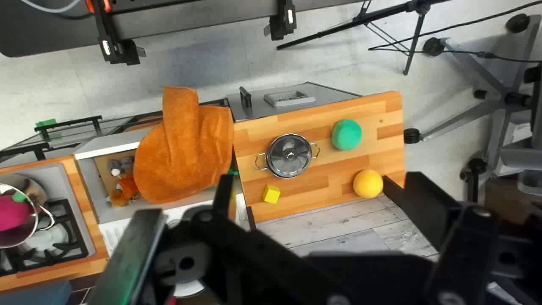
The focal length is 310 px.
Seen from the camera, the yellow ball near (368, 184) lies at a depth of 0.72 metres.
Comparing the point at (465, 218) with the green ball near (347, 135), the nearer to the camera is the point at (465, 218).
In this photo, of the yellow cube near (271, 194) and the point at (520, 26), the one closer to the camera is the yellow cube near (271, 194).
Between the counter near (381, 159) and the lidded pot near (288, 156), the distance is 0.23 metres.
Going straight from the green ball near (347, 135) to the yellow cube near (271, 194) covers 0.21 metres.
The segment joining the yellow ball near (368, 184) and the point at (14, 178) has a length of 0.73 metres.
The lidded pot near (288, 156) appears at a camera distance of 0.68 metres.
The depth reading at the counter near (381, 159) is 0.74 metres.
